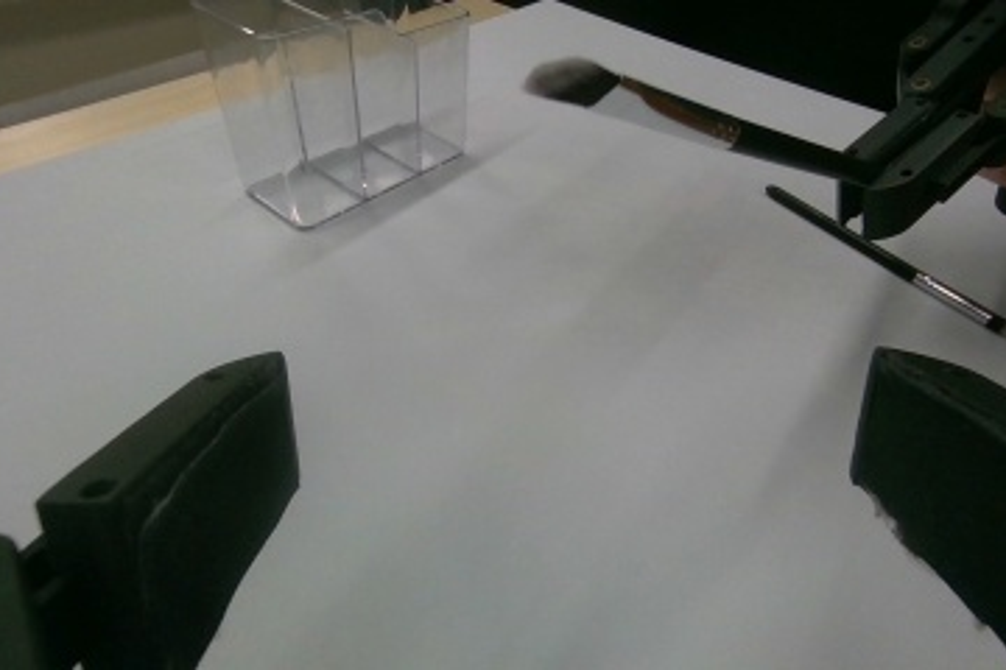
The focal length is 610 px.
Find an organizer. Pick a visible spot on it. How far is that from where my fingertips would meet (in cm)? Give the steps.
Where the fingertips would meet: pixel (567, 375), depth ≈ 11.4 cm
Organizer: pixel (339, 73), depth ≈ 28.5 cm
Forward = object depth - fingertip depth = 28.5 - 11.4 = 17.1 cm
Right of the fingertips ≈ -9.3 cm
Down from the fingertips ≈ -13.1 cm
Straight-line distance = √(forward² + right² + down²) = √(17.1² + (-9.3)² + (-13.1)²) = 23.5 cm
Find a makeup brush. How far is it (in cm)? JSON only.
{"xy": [568, 79], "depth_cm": 10.6}
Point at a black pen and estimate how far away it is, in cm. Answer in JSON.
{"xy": [934, 288], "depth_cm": 32.7}
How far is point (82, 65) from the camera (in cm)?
128.6
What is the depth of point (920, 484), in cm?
7.8
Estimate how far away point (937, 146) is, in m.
0.179
